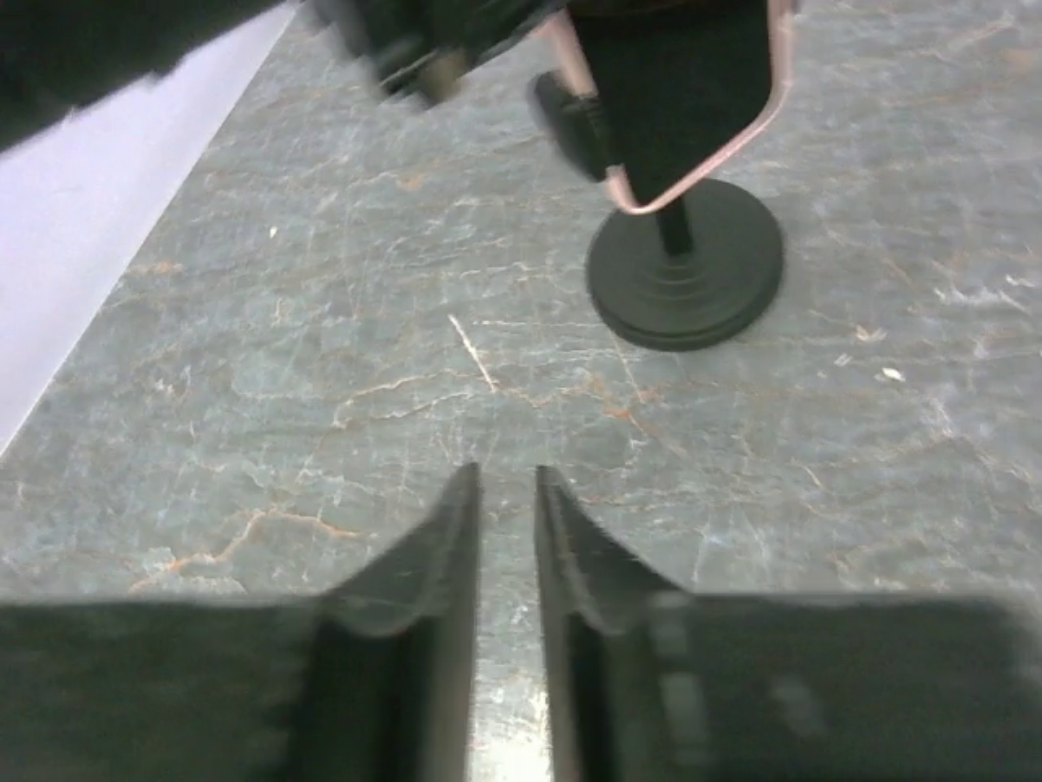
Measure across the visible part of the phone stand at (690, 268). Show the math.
Actual size ≈ 10.8 cm
Opposite edges: (594, 301), (782, 237)
Size in pixels = √((782 - 594)² + (301 - 237)²) = 199 px
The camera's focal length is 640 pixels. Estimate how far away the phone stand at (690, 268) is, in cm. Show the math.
Distance from the camera = focal length × actual size / size in pixels = 640 × 10.8 / 199 = 34.7 cm
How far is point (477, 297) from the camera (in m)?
0.42
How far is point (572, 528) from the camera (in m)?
0.10
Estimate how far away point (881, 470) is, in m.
0.29
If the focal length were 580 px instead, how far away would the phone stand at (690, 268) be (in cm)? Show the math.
Distance from the camera = focal length × actual size / size in pixels = 580 × 10.8 / 199 = 31.5 cm
